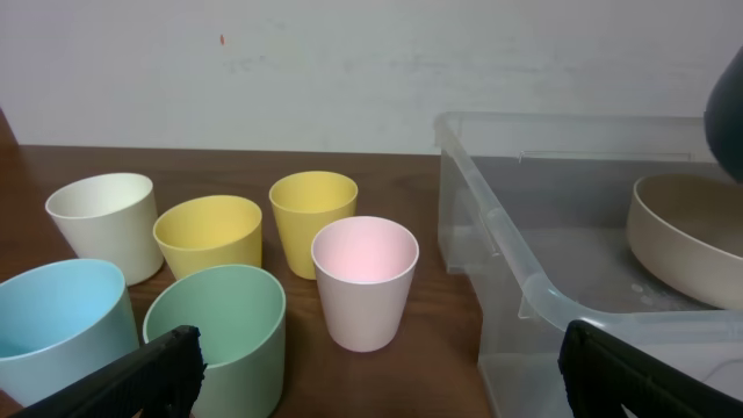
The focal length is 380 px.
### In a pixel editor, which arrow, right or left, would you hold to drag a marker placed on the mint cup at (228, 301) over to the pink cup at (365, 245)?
Right.

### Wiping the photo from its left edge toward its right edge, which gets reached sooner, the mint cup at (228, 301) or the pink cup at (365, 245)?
The mint cup.

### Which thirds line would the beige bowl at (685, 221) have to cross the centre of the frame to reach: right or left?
Left.

